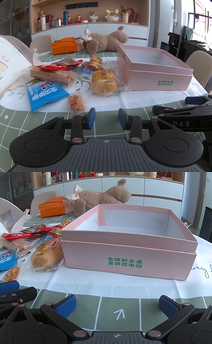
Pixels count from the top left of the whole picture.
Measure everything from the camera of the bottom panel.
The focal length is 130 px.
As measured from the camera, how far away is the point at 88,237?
0.557ft

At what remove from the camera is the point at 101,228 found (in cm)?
34.6

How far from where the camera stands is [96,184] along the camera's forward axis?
1128 mm

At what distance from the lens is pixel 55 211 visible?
510mm

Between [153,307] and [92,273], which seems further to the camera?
[92,273]

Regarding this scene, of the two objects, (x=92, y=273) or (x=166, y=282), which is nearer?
(x=166, y=282)

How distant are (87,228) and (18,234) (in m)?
0.195

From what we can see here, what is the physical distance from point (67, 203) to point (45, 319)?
1.743 ft

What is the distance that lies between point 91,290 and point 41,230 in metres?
0.247

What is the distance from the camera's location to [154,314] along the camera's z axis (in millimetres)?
131

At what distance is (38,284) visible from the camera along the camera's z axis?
18.4cm

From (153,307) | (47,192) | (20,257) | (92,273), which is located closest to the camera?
(153,307)

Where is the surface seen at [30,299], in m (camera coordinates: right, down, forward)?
(-0.109, 0.057, 0.151)

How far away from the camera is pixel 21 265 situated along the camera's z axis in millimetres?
230

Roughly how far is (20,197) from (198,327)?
192.2 centimetres

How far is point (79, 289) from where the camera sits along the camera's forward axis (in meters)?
0.173

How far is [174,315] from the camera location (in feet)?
0.212

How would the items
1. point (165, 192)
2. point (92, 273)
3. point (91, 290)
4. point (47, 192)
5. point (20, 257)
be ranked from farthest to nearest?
point (47, 192)
point (165, 192)
point (20, 257)
point (92, 273)
point (91, 290)

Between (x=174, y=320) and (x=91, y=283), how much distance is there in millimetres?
137

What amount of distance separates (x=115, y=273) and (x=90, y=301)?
6.1 centimetres

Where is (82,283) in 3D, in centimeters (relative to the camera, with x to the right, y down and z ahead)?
(-3.4, 3.7, 18.2)

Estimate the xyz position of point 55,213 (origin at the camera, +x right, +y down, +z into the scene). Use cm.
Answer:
(-23.0, -20.2, 51.7)
